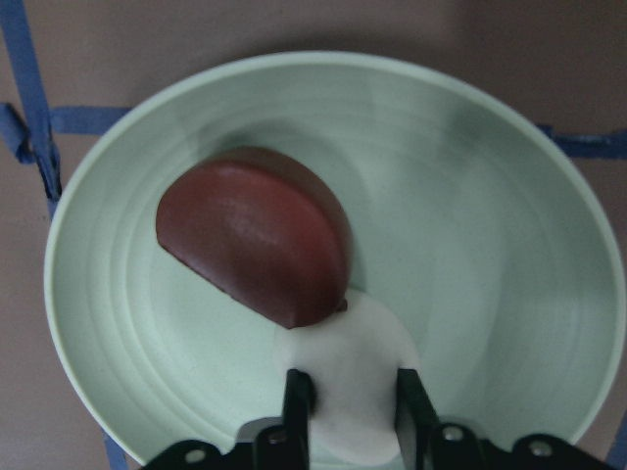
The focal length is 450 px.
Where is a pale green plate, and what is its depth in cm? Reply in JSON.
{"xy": [471, 195], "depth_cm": 15.1}
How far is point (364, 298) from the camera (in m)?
0.17
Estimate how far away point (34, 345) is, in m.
0.21
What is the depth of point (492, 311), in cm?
17.1
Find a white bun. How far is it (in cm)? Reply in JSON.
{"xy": [353, 362], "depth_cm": 15.1}
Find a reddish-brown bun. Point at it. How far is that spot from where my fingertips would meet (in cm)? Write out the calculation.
Where the fingertips would meet: at (351, 399), depth: about 16.0 cm
Reddish-brown bun: at (260, 246), depth: about 12.9 cm
Forward = object depth - fingertip depth = 12.9 - 16.0 = -3.1 cm
Right of the fingertips: about -2.8 cm
Down from the fingertips: about -5.5 cm
Distance = sqrt(forward^2 + right^2 + down^2) = sqrt((-3.1)^2 + (-2.8)^2 + (-5.5)^2) = 6.9 cm
